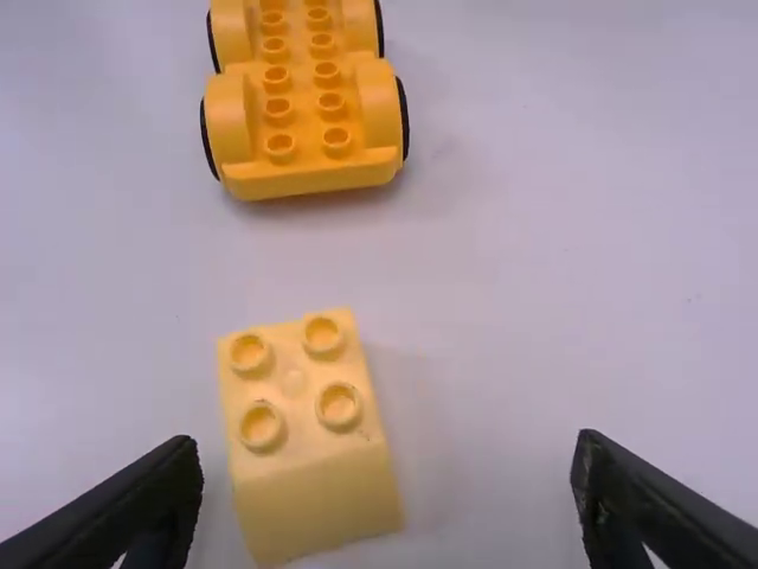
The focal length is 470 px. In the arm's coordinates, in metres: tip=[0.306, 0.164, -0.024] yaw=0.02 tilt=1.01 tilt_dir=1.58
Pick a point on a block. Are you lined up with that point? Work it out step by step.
Block: pixel (314, 486)
Spot straight below the gripper: (383, 460)
Gap right in the image ≈ -0.014 m
Gap up in the image ≈ -0.006 m
Image right, in the arm's axes = (cos(yaw), sin(yaw)) = (cos(0.02), sin(0.02)) = (1.000, 0.020)
Image up, in the arm's axes = (-sin(yaw), cos(yaw)) = (-0.020, 1.000)
Move = gap right × image right + gap up × image up = -0.014 × (1.000, 0.020) + (-0.006) × (-0.020, 1.000) = (-0.014, -0.006) m
Goal = tip + move = (0.306, 0.164) + (-0.014, -0.006) = (0.292, 0.158) m
Length of the move = √((-0.014)² + (-0.006)²) = 0.015 m
Lined up (within 0.02 m)? 0.015 < 0.02, so yes
